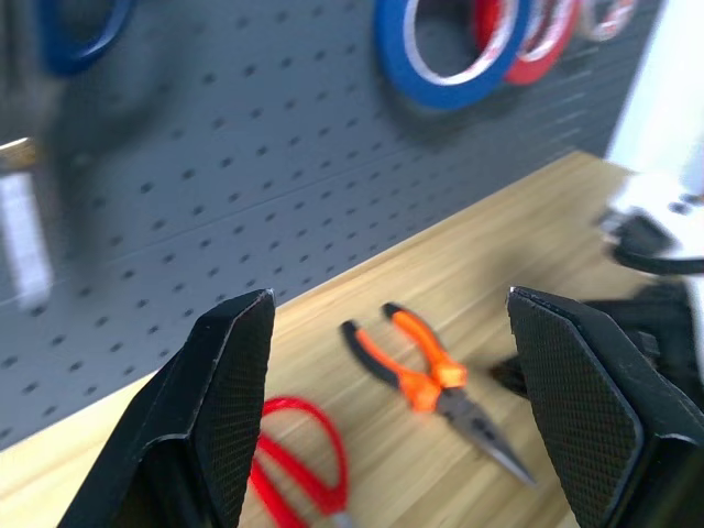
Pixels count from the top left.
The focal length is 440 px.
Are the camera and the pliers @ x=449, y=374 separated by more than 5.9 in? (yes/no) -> Yes.
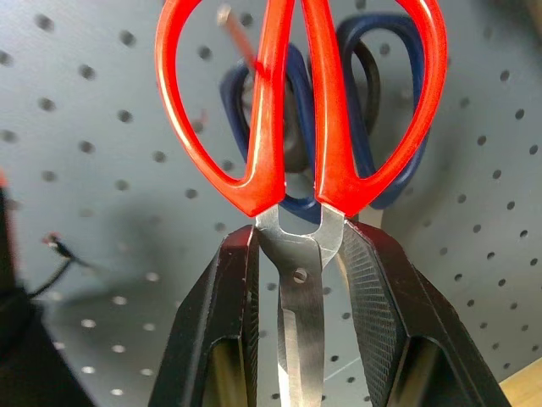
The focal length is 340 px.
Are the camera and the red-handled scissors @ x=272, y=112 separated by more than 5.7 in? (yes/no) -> No.
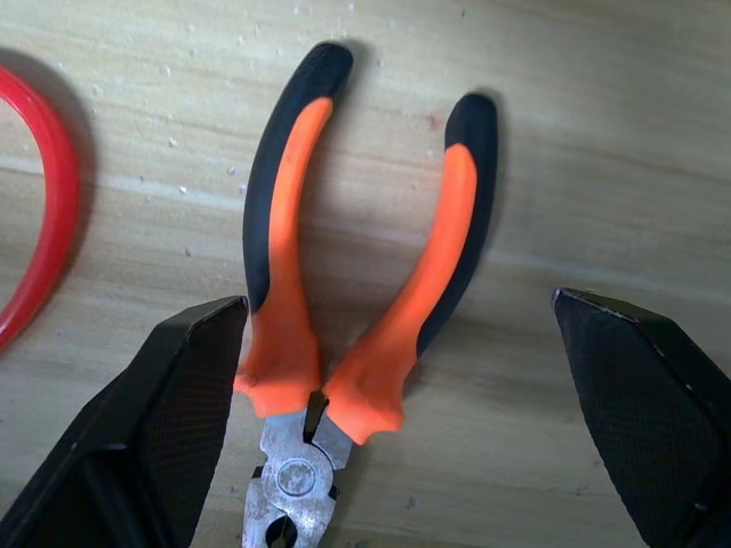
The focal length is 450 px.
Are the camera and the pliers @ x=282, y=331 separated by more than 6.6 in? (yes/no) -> No.
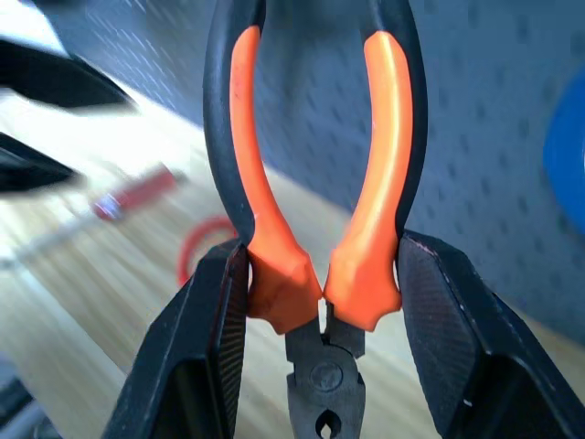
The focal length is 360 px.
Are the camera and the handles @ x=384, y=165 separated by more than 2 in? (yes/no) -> Yes.
